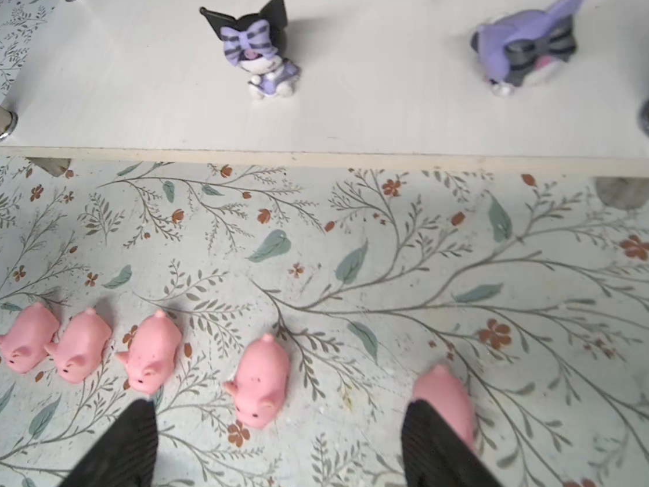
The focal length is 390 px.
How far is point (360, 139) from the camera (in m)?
0.226
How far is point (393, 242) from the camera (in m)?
0.262
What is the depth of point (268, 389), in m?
0.226
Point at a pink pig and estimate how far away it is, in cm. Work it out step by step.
Pixel: (259, 384)
Edge pixels: (238, 366), (284, 397)
Size in the image = sqrt((284 - 238)^2 + (397 - 366)^2) = 55 px
Actual size: about 3.2 cm
Distance = focal length * actual size / size in the image = 390 * 3.2 / 55 = 22.7 cm
